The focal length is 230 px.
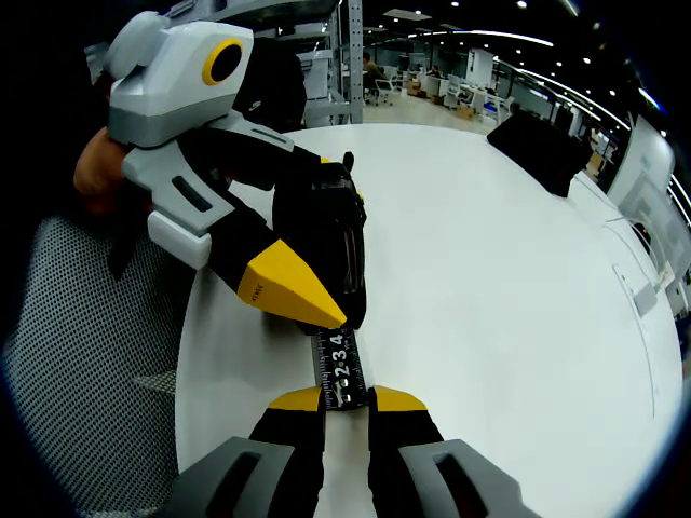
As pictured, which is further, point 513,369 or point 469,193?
point 469,193

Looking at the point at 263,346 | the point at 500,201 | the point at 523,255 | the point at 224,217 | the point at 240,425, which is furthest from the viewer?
the point at 500,201

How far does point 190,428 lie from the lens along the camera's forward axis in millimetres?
105

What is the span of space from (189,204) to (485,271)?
21.9cm

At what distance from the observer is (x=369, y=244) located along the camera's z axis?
0.645ft

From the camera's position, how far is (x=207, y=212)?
0.281 ft

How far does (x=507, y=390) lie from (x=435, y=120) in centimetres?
343.1

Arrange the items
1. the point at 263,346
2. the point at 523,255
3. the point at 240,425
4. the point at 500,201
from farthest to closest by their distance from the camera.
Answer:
the point at 500,201 → the point at 523,255 → the point at 263,346 → the point at 240,425

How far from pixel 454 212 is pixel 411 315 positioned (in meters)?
0.136

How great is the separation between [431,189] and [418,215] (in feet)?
0.188

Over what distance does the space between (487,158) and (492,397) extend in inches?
15.64

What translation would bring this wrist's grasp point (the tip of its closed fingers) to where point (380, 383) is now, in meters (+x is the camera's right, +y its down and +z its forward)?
(0.017, 0.007, 0.006)

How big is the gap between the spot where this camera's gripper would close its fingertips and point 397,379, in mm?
29

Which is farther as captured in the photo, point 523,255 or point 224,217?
point 523,255

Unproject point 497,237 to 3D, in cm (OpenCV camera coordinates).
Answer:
(15.8, -3.8, 20.2)

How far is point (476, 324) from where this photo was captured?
15.1cm

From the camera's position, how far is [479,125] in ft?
8.483

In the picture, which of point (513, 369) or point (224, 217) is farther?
point (513, 369)

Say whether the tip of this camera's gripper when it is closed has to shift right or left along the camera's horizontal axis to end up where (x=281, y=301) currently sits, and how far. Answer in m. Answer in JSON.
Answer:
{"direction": "left", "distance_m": 0.033}

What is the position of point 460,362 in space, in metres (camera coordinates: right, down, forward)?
(0.078, 0.061, 0.135)

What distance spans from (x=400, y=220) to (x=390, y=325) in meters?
0.108

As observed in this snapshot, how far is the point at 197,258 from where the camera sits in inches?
3.23

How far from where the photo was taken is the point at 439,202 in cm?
23.2

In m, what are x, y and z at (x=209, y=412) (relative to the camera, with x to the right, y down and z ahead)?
(-0.095, 0.096, 0.115)

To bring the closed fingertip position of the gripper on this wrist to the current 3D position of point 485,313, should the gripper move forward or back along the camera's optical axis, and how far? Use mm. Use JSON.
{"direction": "forward", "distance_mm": 30}

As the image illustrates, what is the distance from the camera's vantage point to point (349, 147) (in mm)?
335

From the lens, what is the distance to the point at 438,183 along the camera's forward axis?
0.836 feet
